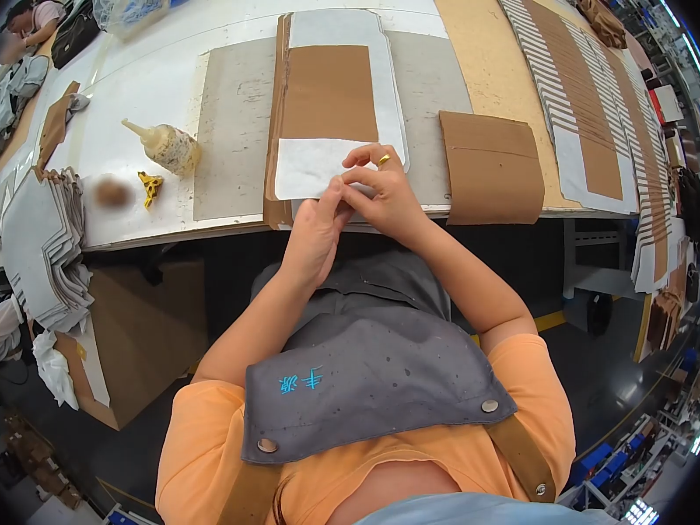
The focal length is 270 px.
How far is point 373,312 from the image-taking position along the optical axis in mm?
316

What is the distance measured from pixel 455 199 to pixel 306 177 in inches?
9.10

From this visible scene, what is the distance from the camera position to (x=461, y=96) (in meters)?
0.39

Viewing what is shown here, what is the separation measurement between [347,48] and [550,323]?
154.6 centimetres

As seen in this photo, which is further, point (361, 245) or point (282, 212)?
point (361, 245)

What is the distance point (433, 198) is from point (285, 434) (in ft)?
1.22

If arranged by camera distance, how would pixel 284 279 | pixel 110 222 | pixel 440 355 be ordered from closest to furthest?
pixel 440 355 < pixel 284 279 < pixel 110 222

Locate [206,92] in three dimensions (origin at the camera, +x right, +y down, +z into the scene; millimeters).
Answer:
(-257, -308, 364)

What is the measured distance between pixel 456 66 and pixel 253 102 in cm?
38.5

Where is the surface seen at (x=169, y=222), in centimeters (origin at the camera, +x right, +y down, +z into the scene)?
(-30.1, -6.6, 37.5)

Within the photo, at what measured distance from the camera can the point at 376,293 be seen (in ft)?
1.31

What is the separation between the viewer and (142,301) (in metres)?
0.60

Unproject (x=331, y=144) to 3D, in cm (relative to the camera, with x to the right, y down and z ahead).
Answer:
(-2.3, -15.7, 33.4)

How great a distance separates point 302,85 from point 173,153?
0.729 feet

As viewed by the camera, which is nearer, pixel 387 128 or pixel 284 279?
pixel 284 279

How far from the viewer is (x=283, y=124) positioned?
1.109 feet

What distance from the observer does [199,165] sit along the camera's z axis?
1.239 ft

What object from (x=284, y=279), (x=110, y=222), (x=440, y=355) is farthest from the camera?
(x=110, y=222)

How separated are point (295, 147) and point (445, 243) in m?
0.23

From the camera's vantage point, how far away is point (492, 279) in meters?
0.31

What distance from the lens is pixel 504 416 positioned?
6.41 inches

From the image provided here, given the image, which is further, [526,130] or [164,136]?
[526,130]

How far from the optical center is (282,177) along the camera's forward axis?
31.1 centimetres
